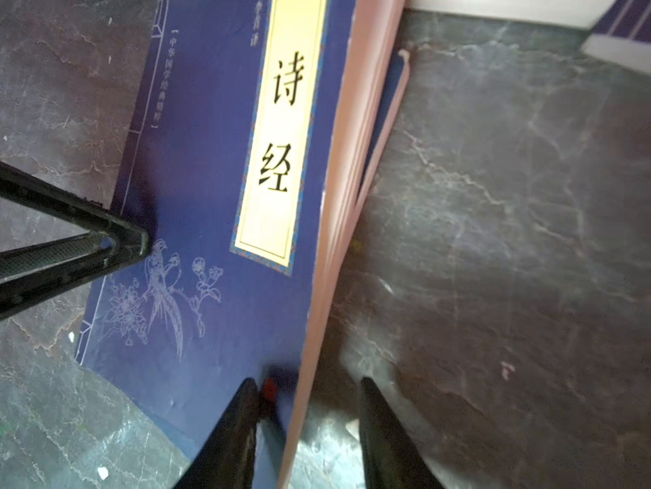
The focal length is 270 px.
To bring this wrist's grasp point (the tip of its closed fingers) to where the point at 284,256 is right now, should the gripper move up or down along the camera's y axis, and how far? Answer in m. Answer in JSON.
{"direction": "up", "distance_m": 0.045}

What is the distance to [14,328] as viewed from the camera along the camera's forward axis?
198mm

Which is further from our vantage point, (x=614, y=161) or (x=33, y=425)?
(x=33, y=425)

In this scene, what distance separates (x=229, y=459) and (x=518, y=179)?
12.5cm

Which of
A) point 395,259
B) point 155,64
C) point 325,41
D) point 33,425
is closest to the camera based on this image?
point 325,41

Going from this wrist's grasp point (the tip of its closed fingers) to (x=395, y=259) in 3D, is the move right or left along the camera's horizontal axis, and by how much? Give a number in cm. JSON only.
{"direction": "right", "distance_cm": 3.5}

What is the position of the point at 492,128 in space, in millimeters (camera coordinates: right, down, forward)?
(64, -42, 111)

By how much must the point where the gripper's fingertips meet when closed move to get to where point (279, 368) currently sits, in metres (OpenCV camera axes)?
(-0.011, -0.007, 0.005)

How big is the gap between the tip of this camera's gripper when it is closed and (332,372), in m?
0.028

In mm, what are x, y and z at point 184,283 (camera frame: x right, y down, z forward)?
(-68, 17, 126)

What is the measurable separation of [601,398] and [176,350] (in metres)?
0.163

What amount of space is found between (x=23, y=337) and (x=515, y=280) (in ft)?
1.046

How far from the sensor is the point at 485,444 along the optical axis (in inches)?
4.05

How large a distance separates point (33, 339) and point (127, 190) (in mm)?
148

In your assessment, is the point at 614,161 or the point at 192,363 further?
the point at 192,363

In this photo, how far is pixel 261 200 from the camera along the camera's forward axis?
0.351 feet

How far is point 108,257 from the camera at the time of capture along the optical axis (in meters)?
0.124

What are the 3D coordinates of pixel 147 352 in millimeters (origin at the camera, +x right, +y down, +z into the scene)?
(-92, 52, 136)

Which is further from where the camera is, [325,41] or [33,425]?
[33,425]

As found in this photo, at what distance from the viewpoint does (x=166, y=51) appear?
0.140m

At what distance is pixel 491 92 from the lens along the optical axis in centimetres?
11.2

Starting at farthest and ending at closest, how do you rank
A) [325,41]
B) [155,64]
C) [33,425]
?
[33,425] → [155,64] → [325,41]

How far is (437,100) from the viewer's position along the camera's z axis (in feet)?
0.388

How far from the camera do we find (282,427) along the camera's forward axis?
97mm

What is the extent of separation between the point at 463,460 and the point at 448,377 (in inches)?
1.06

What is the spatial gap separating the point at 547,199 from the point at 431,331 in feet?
0.199

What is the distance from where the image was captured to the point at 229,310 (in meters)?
0.113
